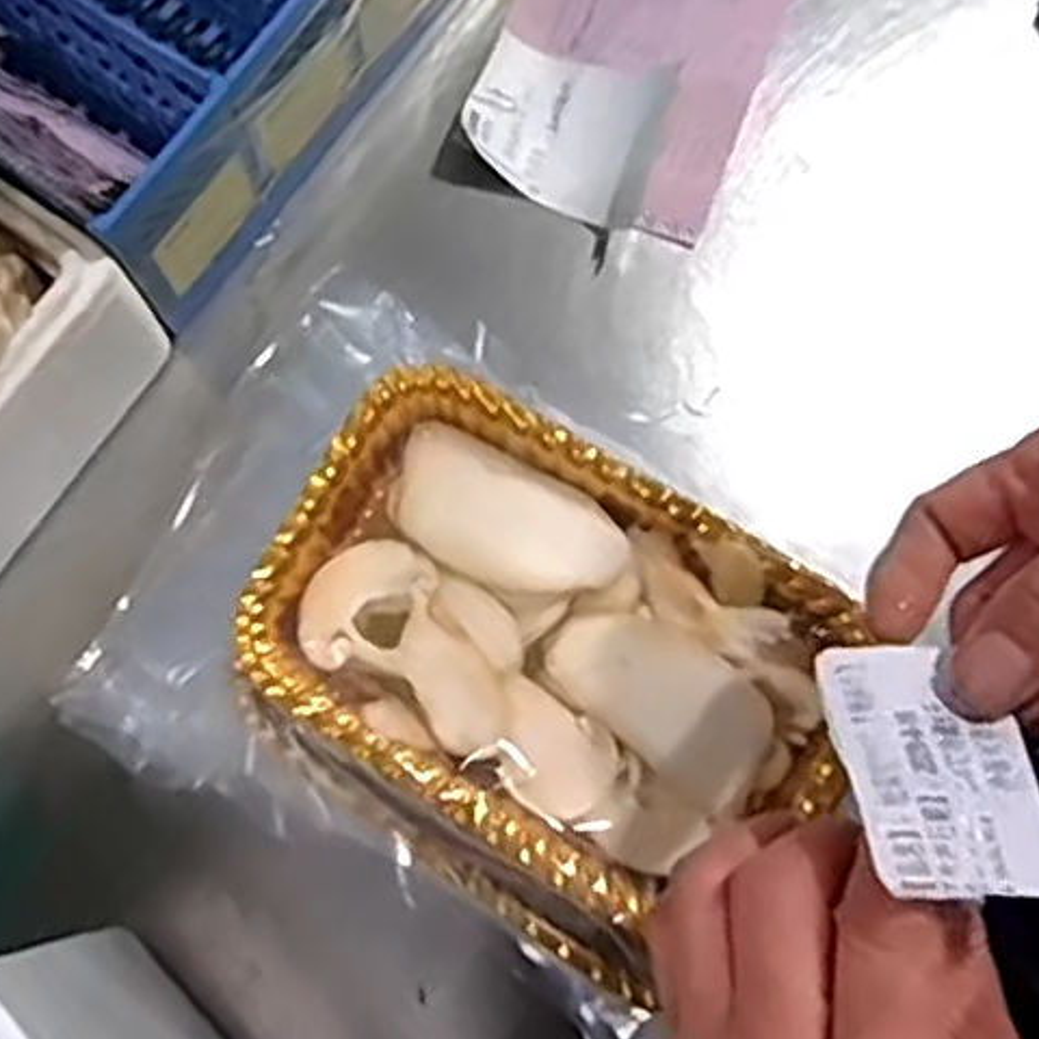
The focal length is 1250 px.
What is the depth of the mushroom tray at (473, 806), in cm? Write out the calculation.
Opposite edges: (315, 468), (828, 812)
Real size: about 19.8 cm
Size in pixels = sqrt((828 - 315)^2 + (812 - 468)^2) = 618 px
Distance = focal length * real size / size in pixels = 1250 * 19.8 / 618 = 40.0 cm
